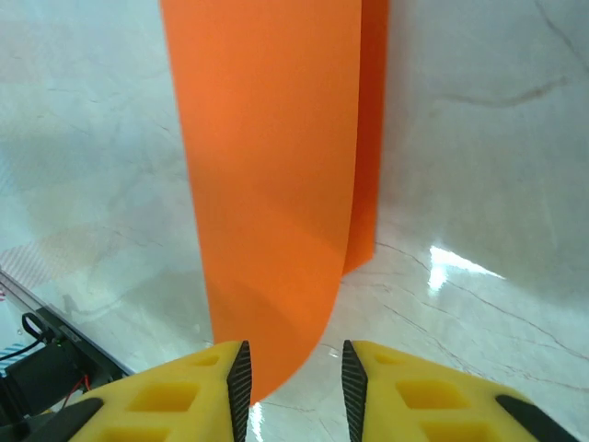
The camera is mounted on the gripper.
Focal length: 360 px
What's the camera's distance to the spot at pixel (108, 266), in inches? Roughly 11.3 in.
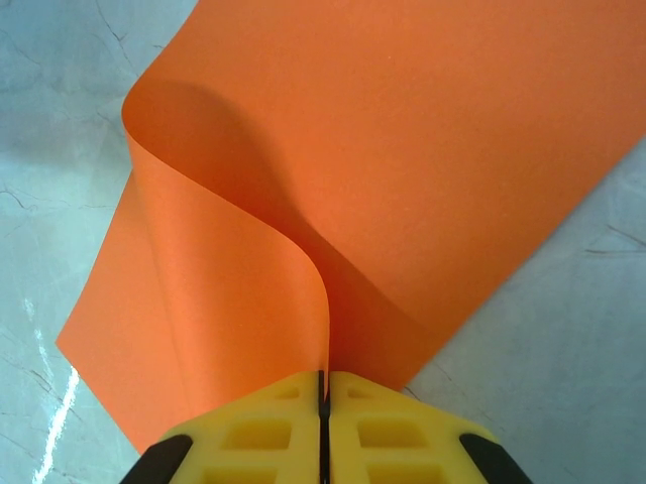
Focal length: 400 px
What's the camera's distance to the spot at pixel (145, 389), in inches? Roughly 5.0 in.
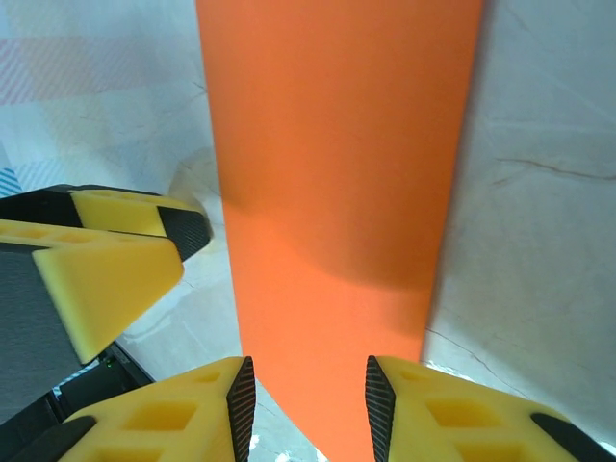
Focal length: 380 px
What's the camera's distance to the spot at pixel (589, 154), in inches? Roughly 2.5 in.
